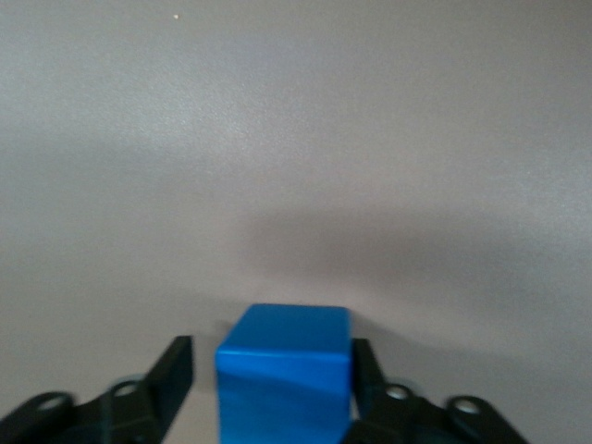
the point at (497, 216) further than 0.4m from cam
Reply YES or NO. NO
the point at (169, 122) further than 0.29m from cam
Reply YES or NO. NO
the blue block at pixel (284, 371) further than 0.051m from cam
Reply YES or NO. YES
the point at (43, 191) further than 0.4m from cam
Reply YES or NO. NO
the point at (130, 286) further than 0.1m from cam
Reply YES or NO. YES
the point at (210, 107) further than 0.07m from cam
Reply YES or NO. YES
